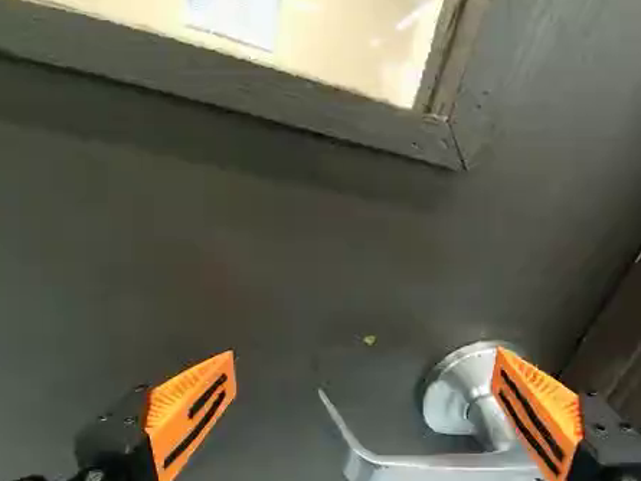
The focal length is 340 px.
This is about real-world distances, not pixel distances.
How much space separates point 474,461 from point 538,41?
0.21m

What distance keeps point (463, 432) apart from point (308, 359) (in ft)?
0.46

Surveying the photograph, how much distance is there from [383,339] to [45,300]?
18.6cm

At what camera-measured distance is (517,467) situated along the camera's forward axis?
0.17m

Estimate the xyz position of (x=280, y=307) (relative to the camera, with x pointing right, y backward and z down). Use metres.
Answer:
(-0.023, -0.200, 0.039)

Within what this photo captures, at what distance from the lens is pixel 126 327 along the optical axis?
0.20 meters

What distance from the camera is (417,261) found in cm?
19.6

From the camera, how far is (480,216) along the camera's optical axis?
0.19 metres

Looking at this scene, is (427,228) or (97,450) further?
(427,228)

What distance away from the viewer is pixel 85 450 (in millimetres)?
106

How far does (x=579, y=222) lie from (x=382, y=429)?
0.19m

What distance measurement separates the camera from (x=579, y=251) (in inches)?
7.83

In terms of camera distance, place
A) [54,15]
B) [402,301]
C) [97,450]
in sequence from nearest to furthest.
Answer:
[97,450] → [54,15] → [402,301]

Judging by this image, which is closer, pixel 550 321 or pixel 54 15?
pixel 54 15

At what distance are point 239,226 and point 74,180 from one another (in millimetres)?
74

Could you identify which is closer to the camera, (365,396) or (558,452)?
(558,452)

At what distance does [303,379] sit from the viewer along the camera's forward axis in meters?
0.22

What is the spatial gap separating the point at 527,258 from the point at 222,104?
185 millimetres

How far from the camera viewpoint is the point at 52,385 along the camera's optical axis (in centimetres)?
20.6

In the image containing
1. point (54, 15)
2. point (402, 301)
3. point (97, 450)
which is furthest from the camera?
point (402, 301)

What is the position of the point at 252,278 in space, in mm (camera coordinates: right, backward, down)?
(-36, -193, 22)

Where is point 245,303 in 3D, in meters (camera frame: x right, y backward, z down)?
(-0.042, -0.198, 0.036)

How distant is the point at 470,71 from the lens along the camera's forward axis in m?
0.16
